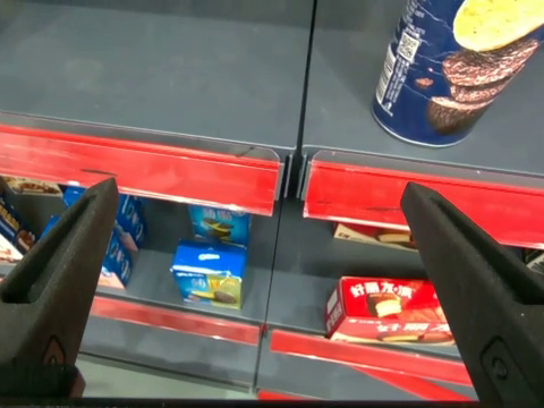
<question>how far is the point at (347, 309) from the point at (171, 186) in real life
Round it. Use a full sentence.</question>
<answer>Going straight from the point at (171, 186) to the point at (347, 309) covers 32 cm.</answer>
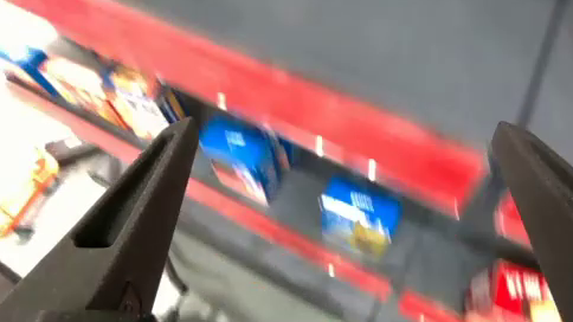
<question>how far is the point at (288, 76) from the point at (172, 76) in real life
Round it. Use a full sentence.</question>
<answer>Going straight from the point at (172, 76) to the point at (288, 76) covers 10 cm.</answer>
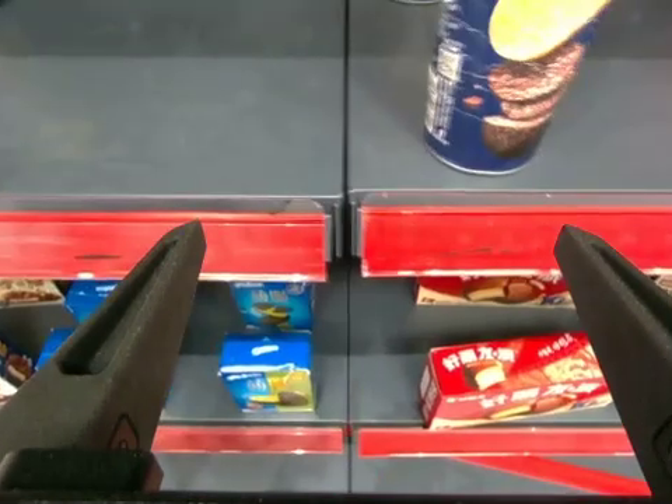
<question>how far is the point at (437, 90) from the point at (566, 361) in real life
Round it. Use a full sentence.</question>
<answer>Going straight from the point at (566, 361) to the point at (437, 90) covers 37 cm.</answer>
